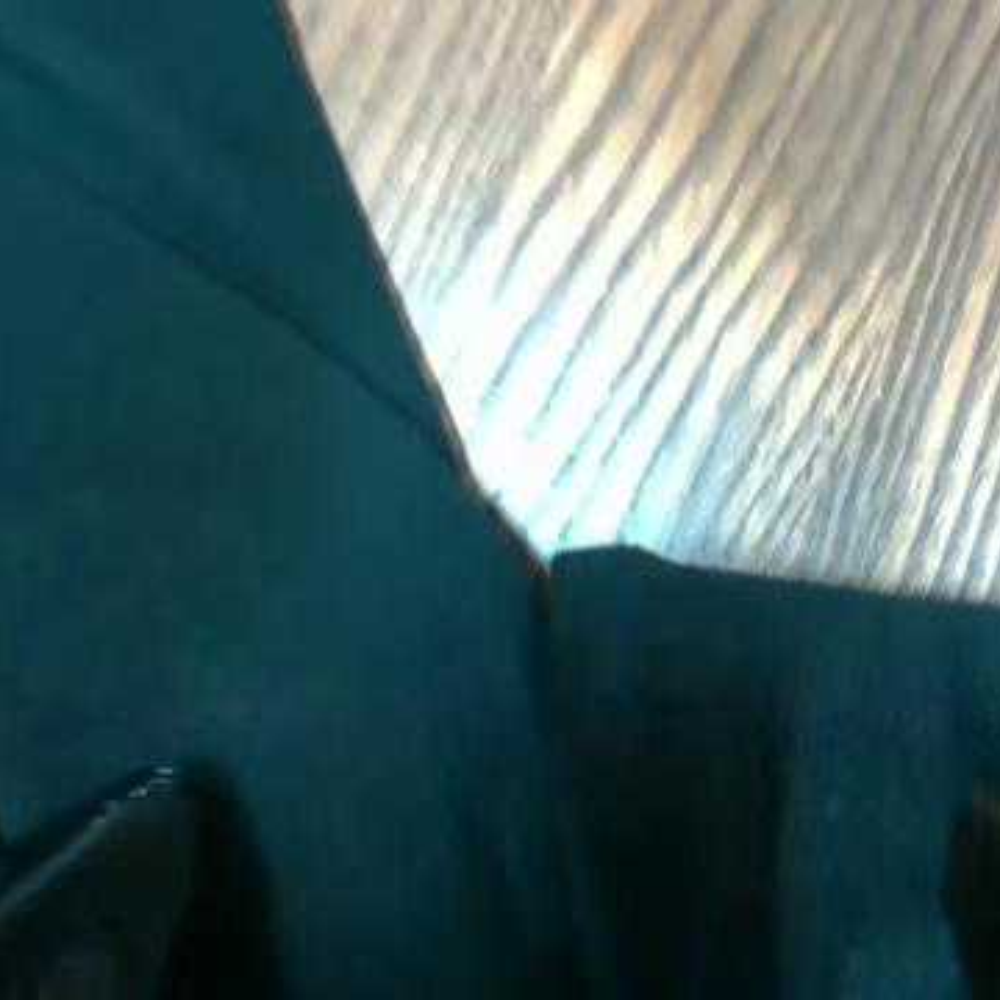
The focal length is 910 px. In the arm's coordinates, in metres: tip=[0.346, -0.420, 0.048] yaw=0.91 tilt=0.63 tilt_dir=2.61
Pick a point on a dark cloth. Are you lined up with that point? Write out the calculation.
Dark cloth: at (93, 543)
Where the gripper would land if it went straight down: (592, 776)
Gap right in the image ≈ -0.076 m
Gap up in the image ≈ 0.033 m
Image right, in the arm's axes = (cos(yaw), sin(yaw)) = (cos(0.91), sin(0.91)) = (0.614, 0.790)
Image up, in the arm's axes = (-sin(yaw), cos(yaw)) = (-0.790, 0.614)
Move = gap right × image right + gap up × image up = -0.076 × (0.614, 0.790) + 0.033 × (-0.790, 0.614) = (-0.073, -0.040) m
Target = tip + move = (0.346, -0.420) + (-0.073, -0.040) = (0.273, -0.460) m
Length of the move = √((-0.073)² + (-0.040)²) = 0.083 m
Lined up (within 0.02 m)? 0.083 ≥ 0.02, so no
